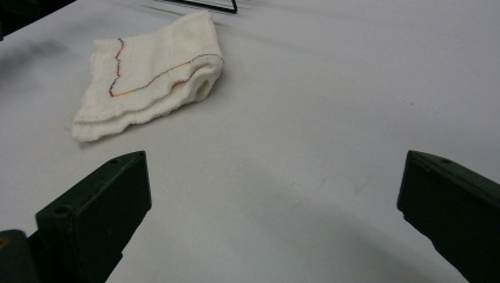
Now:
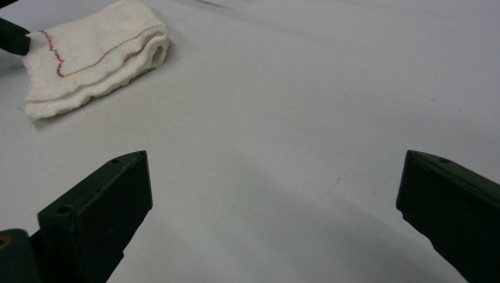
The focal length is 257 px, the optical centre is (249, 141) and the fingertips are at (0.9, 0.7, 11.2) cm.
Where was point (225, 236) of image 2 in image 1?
[219, 236]
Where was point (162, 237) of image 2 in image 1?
[161, 238]
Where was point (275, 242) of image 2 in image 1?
[264, 240]
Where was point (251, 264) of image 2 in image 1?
[242, 261]
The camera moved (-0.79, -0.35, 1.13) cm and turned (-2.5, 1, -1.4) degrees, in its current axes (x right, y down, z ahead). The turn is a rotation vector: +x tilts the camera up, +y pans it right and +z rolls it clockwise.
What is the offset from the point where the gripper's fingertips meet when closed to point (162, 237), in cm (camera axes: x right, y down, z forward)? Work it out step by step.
Same point in image 1: (161, 238)
Lens distortion: small
Corrected for the turn = (161, 238) rotated by (2.5, -1, 1.4) degrees = (155, 224)
Parallax in y = 224 - 237 = -13 px
Pixels from centre = 224 - 141 = 83 px
Depth = (focal length × move down - pixels from centre × move ahead) / parallax = (257 × (-0.35) - 83 × 1.13) / (-13) = (-89.95 - 93.79) / (-13) = -183.74 / (-13) = 14.1 cm
Right of the camera = (x - centre x) × depth / focal length = (162 - 249) × 14.1 / 257 = -4.8 cm
Down from the camera = (y - centre y) × depth / focal length = (237 - 141) × 14.1 / 257 = 5.3 cm
From the fingertips = (right, down, depth) - fingertips = (-4.8, 5.3, 14.1) - (0.9, 0.7, 11.2) = (-5.7, 4.6, 2.9) cm
Between the fingers? no
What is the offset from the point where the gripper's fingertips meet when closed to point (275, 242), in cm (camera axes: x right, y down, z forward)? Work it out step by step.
Same point in image 1: (264, 240)
Lens distortion: small
Corrected for the turn = (264, 240) rotated by (2.5, -1, 1.4) degrees = (257, 228)
Parallax in x = 257 - 275 = -18 px
Pixels from centre = 257 - 249 = 8 px
Depth = (focal length × move right - pixels from centre × move ahead) / parallax = (257 × (-0.79) - 8 × 1.13) / (-18) = (-203.03 - 9.04) / (-18) = -212.07 / (-18) = 11.8 cm
Right of the camera = (x - centre x) × depth / focal length = (275 - 249) × 11.8 / 257 = 1.2 cm
Down from the camera = (y - centre y) × depth / focal length = (242 - 141) × 11.8 / 257 = 4.6 cm
From the fingertips = (right, down, depth) - fingertips = (1.2, 4.6, 11.8) - (0.9, 0.7, 11.2) = (0.3, 3.9, 0.6) cm
Between the fingers? no
